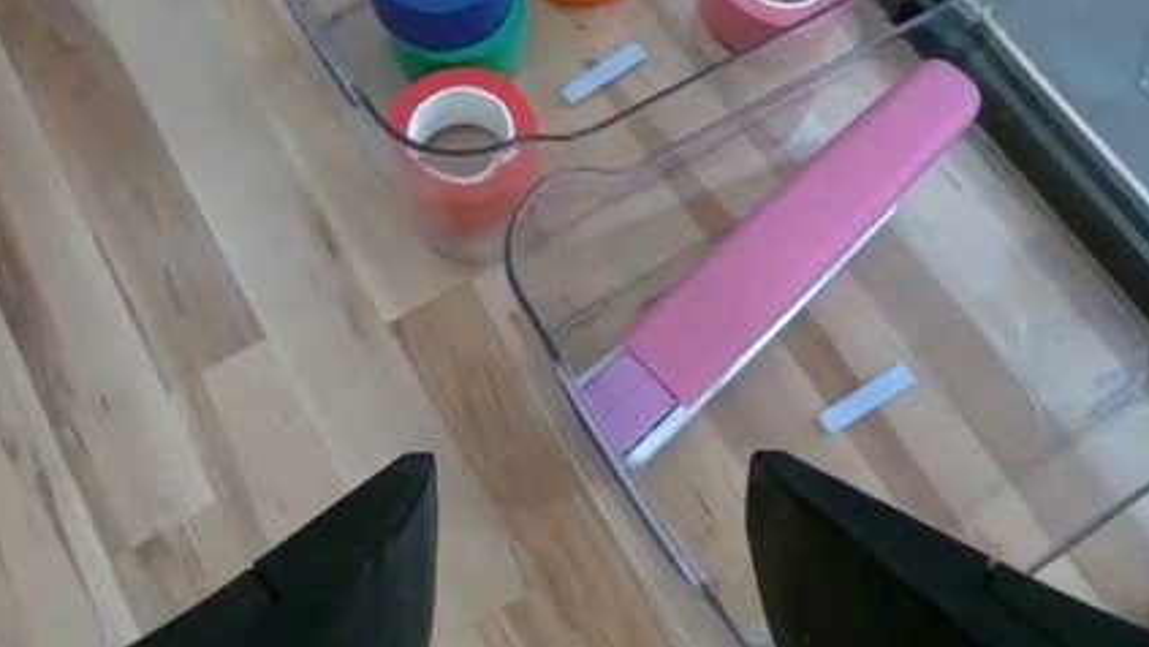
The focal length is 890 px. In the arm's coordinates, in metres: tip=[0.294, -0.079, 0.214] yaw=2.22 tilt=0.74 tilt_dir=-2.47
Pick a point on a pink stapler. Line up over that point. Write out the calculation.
Pink stapler: pixel (778, 240)
Spot straight below the gripper: (560, 619)
Offset right in the image: about 0.073 m
Offset up in the image: about 0.116 m
Image right, in the arm's axes = (cos(yaw), sin(yaw)) = (cos(2.22), sin(2.22)) = (-0.605, 0.797)
Image up, in the arm's axes = (-sin(yaw), cos(yaw)) = (-0.797, -0.605)
Move = offset right * image right + offset up * image up = 0.073 * (-0.605, 0.797) + 0.116 * (-0.797, -0.605) = (-0.137, -0.012) m
New position = tip + move = (0.294, -0.079) + (-0.137, -0.012) = (0.157, -0.091) m
Distance to move = sqrt((-0.137)^2 + (-0.012)^2) = 0.138 m
Lined up to begin with (within 0.02 m)? 0.138 >= 0.02, so no
